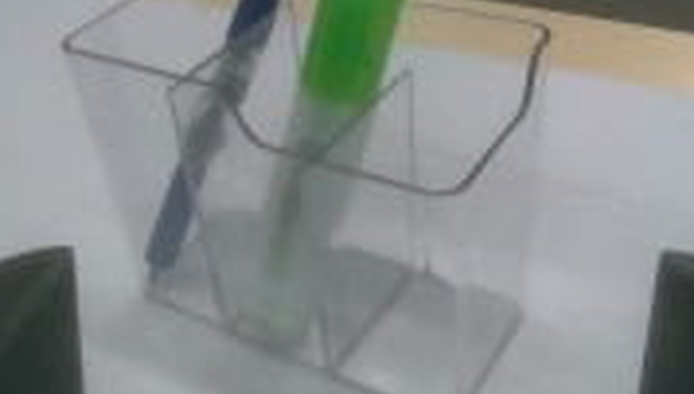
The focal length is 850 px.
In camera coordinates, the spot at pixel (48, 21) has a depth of 501 mm.
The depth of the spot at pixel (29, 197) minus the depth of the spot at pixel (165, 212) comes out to 95 mm.
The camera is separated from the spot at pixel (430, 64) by 252 mm.
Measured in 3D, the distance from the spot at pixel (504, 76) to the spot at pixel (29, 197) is 220 mm.
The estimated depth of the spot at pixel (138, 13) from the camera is 268 mm.
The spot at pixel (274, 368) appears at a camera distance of 274 mm.
